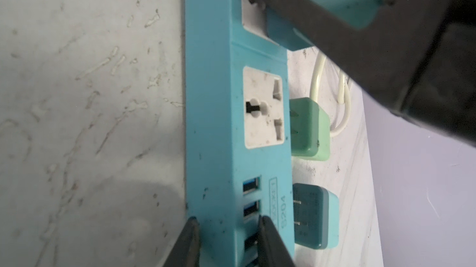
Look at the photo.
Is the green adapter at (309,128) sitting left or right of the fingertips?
Right
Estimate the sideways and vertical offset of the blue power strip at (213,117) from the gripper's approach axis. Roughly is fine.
1 cm to the left; 4 cm up
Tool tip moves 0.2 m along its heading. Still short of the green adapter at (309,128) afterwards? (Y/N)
N
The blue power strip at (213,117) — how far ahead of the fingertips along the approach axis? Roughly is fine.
2 cm
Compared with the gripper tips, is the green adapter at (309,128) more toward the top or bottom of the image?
Top
